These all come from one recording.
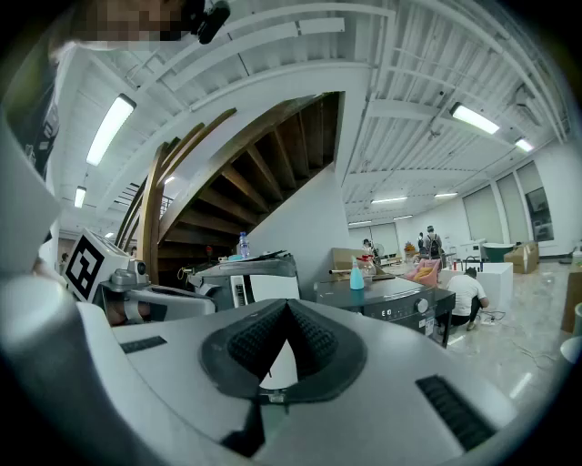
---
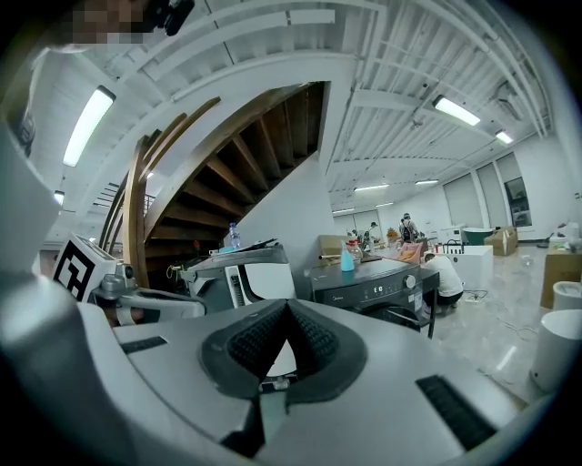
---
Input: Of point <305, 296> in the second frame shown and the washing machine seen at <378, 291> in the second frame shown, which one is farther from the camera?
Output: Point <305, 296> in the second frame shown.
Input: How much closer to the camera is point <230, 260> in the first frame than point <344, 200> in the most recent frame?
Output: 3.67 m.
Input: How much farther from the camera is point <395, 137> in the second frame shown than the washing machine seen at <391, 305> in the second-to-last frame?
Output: 1.41 m.
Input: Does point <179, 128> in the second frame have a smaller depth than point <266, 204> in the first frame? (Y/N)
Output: Y.
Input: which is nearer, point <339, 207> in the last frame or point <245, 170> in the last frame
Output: Point <245, 170> in the last frame.
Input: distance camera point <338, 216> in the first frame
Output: 2.10 m.
